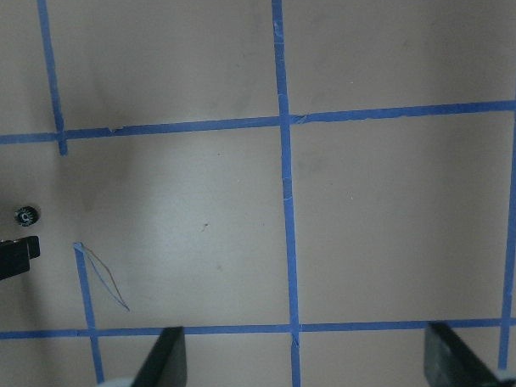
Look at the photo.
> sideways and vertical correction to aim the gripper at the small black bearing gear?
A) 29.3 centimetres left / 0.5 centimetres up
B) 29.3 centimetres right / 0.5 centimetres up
A) 29.3 centimetres left / 0.5 centimetres up
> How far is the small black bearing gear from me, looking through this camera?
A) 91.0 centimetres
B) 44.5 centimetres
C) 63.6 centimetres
B) 44.5 centimetres
